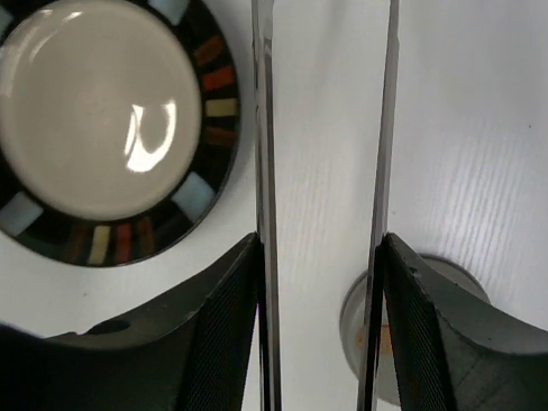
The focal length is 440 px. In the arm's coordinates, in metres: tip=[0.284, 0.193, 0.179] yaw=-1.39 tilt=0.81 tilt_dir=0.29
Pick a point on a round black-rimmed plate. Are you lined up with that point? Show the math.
Round black-rimmed plate: at (80, 216)
Spot straight below the gripper: (349, 193)
Offset right in the picture ≈ -0.197 m
Offset up in the picture ≈ -0.019 m
Picture right, in the arm's axes = (cos(yaw), sin(yaw)) = (cos(-1.39), sin(-1.39)) = (0.180, -0.984)
Picture up, in the arm's axes = (-sin(yaw), cos(yaw)) = (0.984, 0.180)
Move = offset right × picture right + offset up × picture up = -0.197 × (0.180, -0.984) + (-0.019) × (0.984, 0.180) = (-0.054, 0.190) m
New position = tip + move = (0.284, 0.193) + (-0.054, 0.190) = (0.230, 0.383) m
Length of the move = √((-0.054)² + 0.190²) = 0.198 m
Lined up (within 0.02 m)? 0.198 ≥ 0.02, so no
